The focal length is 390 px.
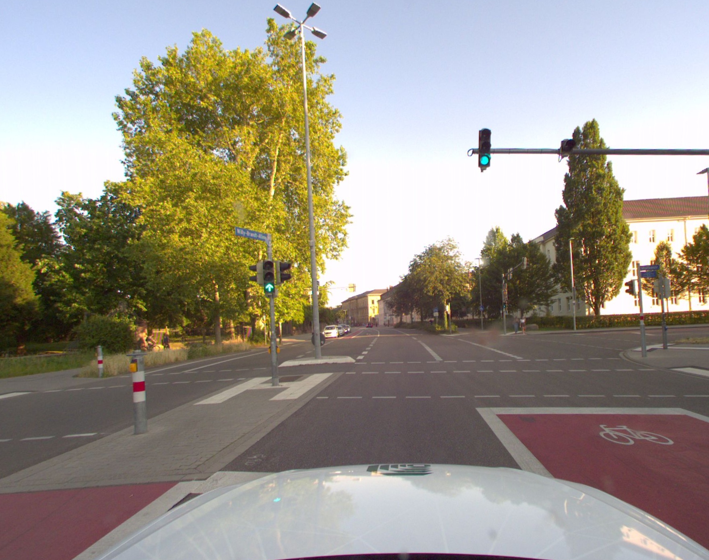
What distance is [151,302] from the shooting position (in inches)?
1869

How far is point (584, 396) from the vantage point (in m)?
7.18

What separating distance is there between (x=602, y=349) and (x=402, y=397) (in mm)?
14633

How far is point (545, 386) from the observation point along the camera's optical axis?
27.5 ft

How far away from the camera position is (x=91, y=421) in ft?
24.7

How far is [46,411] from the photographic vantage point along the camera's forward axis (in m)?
9.35

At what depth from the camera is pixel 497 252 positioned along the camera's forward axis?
4598 cm

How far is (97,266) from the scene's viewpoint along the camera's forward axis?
42670 millimetres

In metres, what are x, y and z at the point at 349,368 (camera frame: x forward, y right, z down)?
(13.10, -0.12, 2.98)

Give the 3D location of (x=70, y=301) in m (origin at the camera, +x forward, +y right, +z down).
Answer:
(43.17, -28.71, 2.33)

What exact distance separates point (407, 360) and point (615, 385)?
322 inches

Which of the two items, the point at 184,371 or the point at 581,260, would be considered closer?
the point at 184,371

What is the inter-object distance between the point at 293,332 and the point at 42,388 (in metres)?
53.2

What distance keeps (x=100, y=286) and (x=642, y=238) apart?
212ft

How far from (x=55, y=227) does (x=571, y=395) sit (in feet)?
197

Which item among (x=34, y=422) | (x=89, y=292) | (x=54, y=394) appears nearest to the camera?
(x=34, y=422)

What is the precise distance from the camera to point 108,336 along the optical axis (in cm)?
3221

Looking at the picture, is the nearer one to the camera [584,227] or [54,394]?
[54,394]

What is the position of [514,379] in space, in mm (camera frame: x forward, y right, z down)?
(9547, 4169, 2526)

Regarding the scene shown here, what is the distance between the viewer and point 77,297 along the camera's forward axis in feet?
137

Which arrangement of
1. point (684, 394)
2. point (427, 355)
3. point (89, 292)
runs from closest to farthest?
point (684, 394), point (427, 355), point (89, 292)

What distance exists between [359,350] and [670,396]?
1658cm
